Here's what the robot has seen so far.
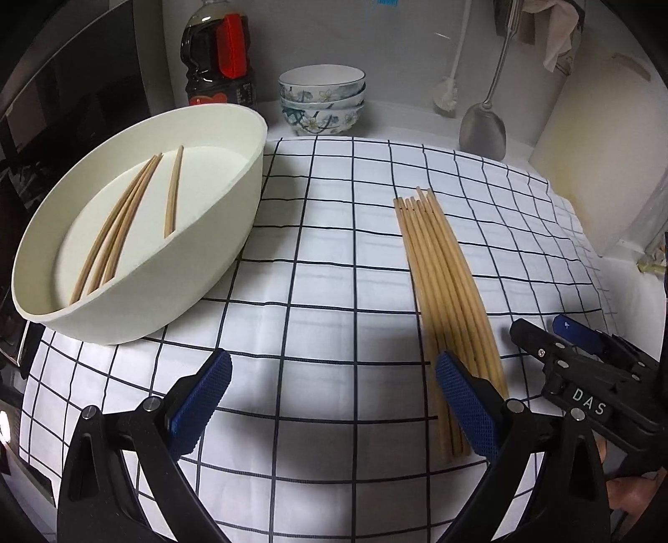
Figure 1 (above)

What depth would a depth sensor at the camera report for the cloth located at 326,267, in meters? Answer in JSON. {"value_m": 0.20}
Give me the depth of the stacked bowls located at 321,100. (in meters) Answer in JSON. {"value_m": 0.25}
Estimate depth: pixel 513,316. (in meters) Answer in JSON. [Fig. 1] {"value_m": 0.18}
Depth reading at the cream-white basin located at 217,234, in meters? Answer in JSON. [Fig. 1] {"value_m": 0.14}
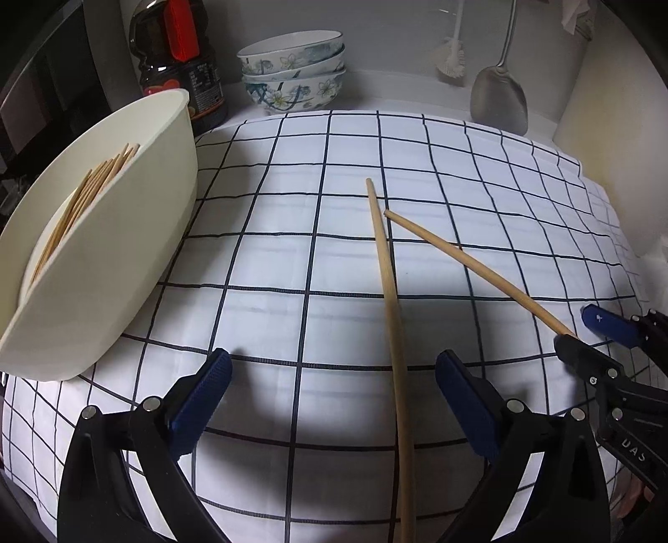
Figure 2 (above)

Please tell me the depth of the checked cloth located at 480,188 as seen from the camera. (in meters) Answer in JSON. {"value_m": 0.18}
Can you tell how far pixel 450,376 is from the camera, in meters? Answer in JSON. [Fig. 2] {"value_m": 0.09}
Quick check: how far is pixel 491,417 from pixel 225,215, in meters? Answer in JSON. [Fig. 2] {"value_m": 0.19}
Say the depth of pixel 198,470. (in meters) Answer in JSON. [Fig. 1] {"value_m": 0.11}
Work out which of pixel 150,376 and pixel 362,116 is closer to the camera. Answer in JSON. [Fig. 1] {"value": "pixel 150,376"}
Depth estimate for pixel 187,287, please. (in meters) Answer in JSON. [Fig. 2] {"value_m": 0.14}
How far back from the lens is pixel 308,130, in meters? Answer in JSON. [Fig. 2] {"value_m": 0.21}
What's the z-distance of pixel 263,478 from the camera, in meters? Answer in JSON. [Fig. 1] {"value_m": 0.11}
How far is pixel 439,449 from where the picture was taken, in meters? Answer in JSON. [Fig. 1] {"value_m": 0.13}
